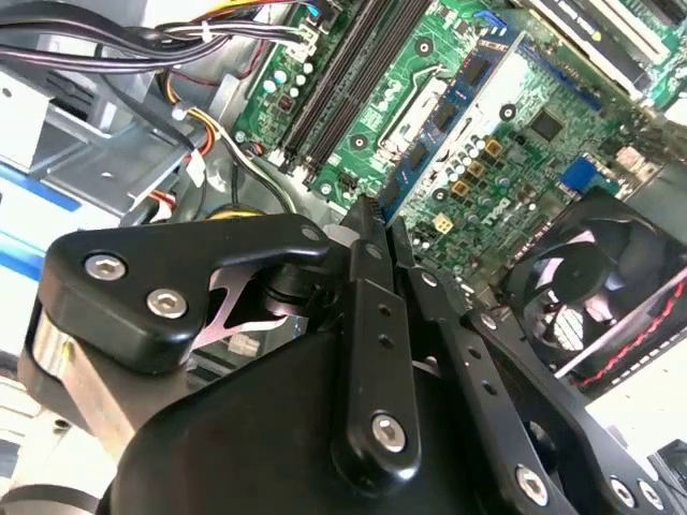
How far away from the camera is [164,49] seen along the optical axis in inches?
8.63

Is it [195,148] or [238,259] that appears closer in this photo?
[238,259]

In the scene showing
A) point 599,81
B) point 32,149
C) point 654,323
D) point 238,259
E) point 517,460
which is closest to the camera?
point 517,460

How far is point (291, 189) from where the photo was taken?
332 mm

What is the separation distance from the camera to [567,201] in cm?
32.8

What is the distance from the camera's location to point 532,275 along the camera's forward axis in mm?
287

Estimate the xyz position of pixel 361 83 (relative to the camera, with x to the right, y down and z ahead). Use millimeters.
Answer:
(13, -113, 281)

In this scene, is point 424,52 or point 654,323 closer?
point 654,323

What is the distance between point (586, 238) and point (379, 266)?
0.196m

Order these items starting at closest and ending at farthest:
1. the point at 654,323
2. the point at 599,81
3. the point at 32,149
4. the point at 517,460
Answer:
the point at 517,460
the point at 32,149
the point at 654,323
the point at 599,81

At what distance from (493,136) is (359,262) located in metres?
0.229

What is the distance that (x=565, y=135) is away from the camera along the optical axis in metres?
0.304

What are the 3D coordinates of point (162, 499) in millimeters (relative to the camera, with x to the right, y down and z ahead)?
(-21, 29, 50)

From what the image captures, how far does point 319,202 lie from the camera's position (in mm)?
339

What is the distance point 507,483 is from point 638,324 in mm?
184

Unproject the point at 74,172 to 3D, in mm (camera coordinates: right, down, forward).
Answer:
(-115, -35, 182)

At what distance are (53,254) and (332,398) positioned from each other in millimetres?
54

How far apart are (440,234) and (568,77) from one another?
0.139m

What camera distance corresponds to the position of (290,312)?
0.373 feet

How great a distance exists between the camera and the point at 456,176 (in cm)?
31.1

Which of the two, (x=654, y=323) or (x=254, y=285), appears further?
(x=654, y=323)

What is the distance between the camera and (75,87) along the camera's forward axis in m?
0.288

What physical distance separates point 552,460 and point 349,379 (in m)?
0.056
